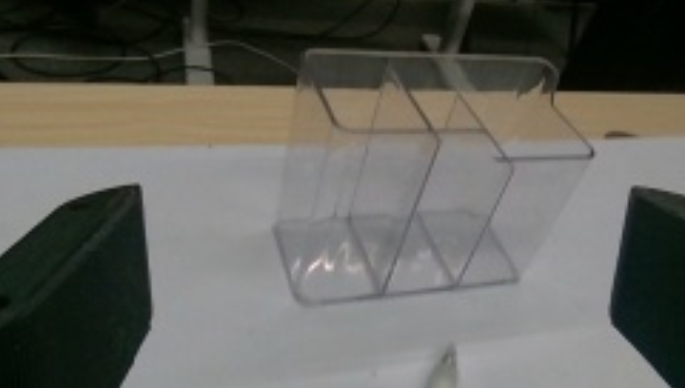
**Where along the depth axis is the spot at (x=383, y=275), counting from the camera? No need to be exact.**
30 cm

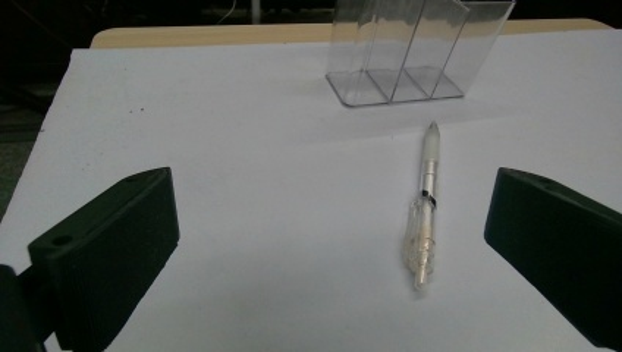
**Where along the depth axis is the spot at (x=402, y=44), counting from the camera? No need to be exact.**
24 cm

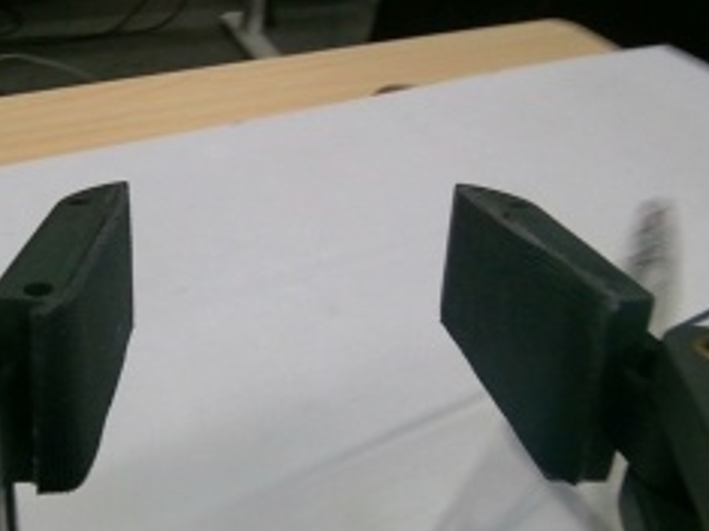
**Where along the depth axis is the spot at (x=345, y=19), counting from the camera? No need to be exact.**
202 cm

